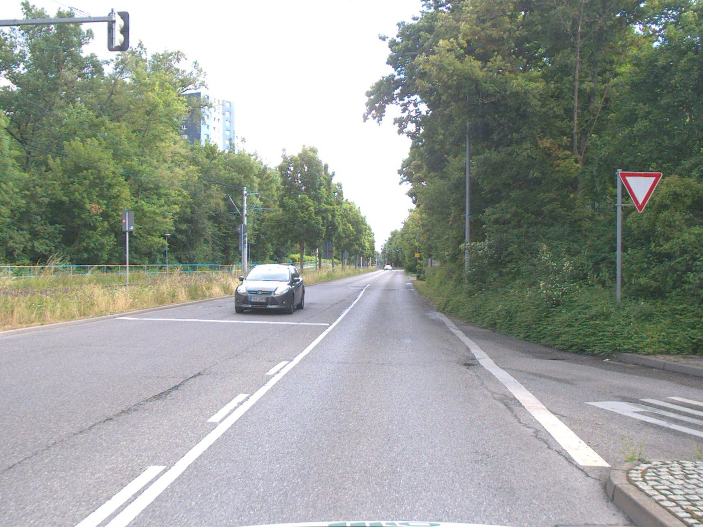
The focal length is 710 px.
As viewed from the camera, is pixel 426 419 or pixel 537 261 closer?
pixel 426 419

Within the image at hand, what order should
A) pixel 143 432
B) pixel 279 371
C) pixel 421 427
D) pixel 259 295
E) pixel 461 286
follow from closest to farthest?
pixel 143 432 → pixel 421 427 → pixel 279 371 → pixel 259 295 → pixel 461 286

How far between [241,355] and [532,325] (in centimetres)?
681

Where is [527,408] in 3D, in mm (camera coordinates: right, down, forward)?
(1973, 1552, 7970)

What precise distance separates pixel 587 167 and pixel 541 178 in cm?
294

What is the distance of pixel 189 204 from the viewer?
232 feet

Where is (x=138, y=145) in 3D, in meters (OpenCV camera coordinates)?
(-17.92, -9.48, 59.60)

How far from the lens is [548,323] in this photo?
49.2ft

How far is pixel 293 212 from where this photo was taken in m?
56.5

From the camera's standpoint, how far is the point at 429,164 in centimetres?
2700

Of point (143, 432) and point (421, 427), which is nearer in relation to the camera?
point (143, 432)

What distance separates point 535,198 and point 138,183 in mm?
44968

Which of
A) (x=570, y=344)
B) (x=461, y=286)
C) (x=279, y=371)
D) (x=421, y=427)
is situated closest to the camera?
(x=421, y=427)

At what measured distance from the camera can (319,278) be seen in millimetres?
61256

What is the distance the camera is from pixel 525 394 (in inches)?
345

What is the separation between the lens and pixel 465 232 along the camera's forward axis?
944 inches

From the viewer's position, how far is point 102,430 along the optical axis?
666 cm

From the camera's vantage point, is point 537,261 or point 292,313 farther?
point 292,313

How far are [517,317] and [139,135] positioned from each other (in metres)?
50.5

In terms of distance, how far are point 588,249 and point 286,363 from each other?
875 cm

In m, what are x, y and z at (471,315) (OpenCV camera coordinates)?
(3.43, 1.40, 20.29)

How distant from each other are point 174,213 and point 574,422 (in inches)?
2319

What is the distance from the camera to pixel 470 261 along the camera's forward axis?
2300 centimetres
